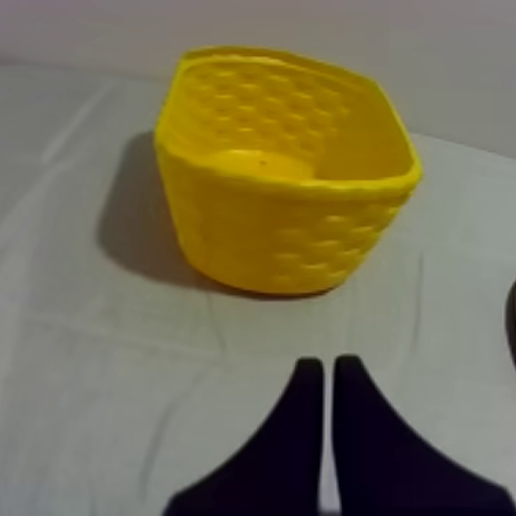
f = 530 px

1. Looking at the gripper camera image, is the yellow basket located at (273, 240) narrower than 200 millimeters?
Yes.
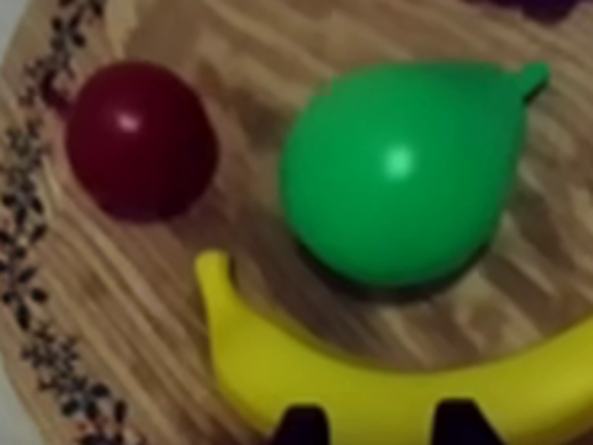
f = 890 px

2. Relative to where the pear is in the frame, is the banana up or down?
Down.
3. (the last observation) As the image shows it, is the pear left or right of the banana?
Left.
